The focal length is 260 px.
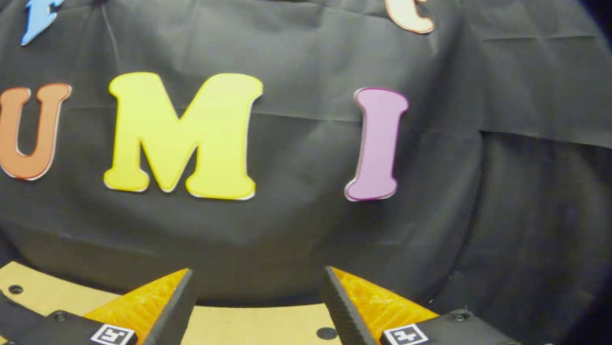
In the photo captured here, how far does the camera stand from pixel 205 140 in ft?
2.195

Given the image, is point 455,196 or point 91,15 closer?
point 91,15

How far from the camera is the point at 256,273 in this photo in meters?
0.808

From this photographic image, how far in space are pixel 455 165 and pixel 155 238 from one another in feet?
3.903

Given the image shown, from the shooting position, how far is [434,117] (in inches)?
34.77

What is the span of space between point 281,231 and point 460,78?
1021 mm

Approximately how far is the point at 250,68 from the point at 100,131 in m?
0.514

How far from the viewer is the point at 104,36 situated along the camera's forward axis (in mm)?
503

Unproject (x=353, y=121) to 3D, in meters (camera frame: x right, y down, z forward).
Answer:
(0.156, -0.180, 0.786)

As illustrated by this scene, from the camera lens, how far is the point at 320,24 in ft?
2.316

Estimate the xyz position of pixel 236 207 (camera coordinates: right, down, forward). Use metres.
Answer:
(-0.211, 0.122, 0.746)

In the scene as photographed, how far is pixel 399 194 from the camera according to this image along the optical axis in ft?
2.941

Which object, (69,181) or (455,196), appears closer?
(69,181)

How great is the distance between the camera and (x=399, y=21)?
2.615ft

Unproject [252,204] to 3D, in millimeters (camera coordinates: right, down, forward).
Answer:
(-160, 113, 753)

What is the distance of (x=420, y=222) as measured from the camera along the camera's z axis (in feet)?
3.138

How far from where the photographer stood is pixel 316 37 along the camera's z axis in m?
0.710

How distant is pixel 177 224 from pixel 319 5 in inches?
37.48

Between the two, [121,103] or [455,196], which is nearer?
[121,103]

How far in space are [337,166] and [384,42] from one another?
0.544m

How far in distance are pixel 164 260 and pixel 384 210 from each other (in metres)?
0.800
